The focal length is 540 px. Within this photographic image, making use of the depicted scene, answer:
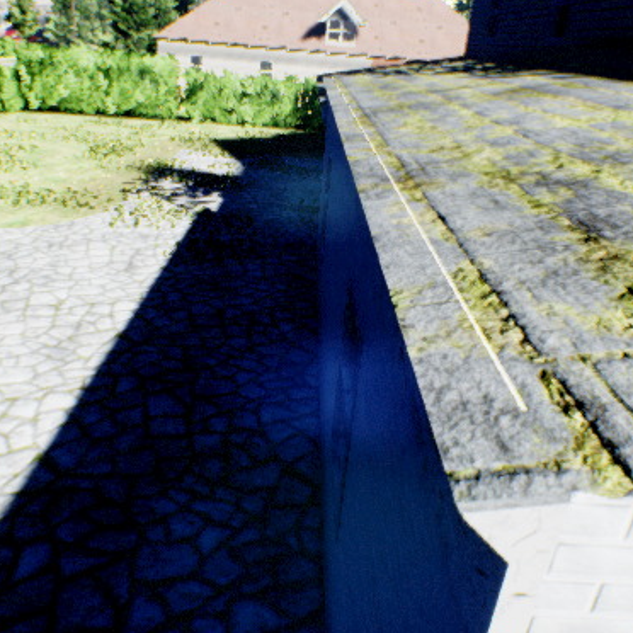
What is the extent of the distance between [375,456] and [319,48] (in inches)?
1561

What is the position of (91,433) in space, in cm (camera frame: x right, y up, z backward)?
(-243, -124, -599)

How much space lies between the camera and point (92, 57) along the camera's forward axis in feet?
77.5

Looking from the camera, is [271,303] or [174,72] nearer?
[271,303]

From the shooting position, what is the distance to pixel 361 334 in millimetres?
3086

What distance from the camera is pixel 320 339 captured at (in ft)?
24.4

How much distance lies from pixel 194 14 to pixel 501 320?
1702 inches

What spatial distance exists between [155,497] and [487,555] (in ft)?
16.0

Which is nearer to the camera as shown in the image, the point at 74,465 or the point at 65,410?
the point at 74,465

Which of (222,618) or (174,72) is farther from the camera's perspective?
(174,72)

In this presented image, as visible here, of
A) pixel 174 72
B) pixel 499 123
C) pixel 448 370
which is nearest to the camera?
pixel 448 370

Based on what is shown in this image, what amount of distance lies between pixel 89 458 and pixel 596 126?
17.5 feet

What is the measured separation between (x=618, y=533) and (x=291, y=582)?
426 cm

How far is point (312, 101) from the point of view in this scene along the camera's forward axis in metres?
25.8

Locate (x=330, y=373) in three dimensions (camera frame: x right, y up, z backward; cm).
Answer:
(14, -53, -528)

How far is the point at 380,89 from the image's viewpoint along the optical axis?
6405 millimetres

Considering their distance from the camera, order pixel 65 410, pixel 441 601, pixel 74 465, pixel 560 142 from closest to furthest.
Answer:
1. pixel 441 601
2. pixel 560 142
3. pixel 74 465
4. pixel 65 410

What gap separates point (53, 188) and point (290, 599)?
1303 centimetres

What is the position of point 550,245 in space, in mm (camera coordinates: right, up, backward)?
(687, 212, -1583)

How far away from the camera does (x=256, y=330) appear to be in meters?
8.24

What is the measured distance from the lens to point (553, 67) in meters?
6.34

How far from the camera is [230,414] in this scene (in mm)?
6456

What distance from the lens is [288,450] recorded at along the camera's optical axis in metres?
6.00
